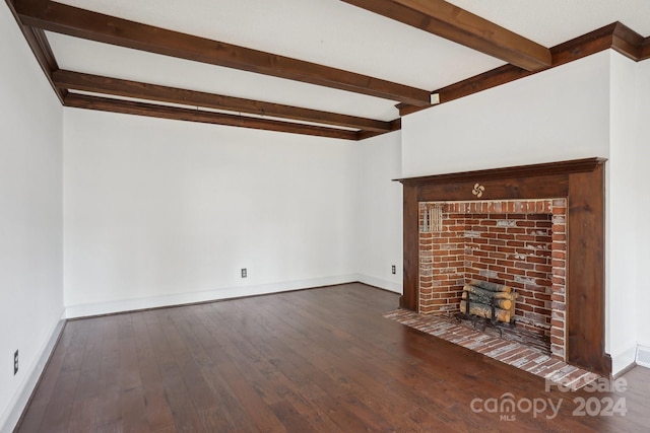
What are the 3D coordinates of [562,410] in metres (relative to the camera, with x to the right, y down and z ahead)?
(1.47, 1.20, 2.20)

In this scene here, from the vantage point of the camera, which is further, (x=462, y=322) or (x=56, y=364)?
(x=462, y=322)

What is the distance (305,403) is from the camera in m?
2.29

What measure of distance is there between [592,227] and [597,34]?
141 cm

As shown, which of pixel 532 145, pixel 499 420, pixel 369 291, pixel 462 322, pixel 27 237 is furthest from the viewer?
pixel 369 291

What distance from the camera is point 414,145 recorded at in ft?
14.0

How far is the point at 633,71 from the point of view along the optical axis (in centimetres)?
280

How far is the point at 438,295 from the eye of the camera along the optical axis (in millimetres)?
4133

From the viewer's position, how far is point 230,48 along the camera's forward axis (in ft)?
9.02

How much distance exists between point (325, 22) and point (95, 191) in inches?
131

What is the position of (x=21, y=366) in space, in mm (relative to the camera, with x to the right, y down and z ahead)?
(-1970, 977, 2307)

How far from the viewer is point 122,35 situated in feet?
7.78

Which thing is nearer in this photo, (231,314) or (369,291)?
(231,314)

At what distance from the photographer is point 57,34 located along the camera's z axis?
2.61 m

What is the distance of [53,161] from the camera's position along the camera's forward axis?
135 inches

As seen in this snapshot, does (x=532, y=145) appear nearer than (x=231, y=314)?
Yes

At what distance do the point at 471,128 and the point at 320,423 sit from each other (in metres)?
3.01

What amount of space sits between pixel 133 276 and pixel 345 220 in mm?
3183

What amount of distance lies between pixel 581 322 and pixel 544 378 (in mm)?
534

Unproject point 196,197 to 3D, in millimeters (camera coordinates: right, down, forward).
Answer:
(-1698, -255, 4691)

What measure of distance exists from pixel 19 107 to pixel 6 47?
1.32 feet

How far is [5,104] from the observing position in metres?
2.03

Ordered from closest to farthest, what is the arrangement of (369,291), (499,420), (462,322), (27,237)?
1. (499,420)
2. (27,237)
3. (462,322)
4. (369,291)
